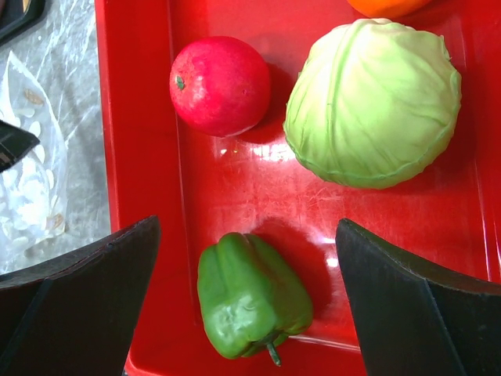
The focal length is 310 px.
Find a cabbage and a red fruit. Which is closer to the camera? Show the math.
Cabbage: pixel (374, 103), depth: about 15.1 cm
Red fruit: pixel (220, 76), depth: about 21.4 cm
Compare the depths: 15.1 < 21.4
Answer: cabbage
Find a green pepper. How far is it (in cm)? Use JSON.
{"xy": [256, 305], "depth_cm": 20.4}
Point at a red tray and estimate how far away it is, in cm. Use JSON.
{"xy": [209, 187], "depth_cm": 30.3}
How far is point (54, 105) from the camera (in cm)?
44.6
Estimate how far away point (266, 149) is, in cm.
27.1
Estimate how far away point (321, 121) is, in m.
0.165
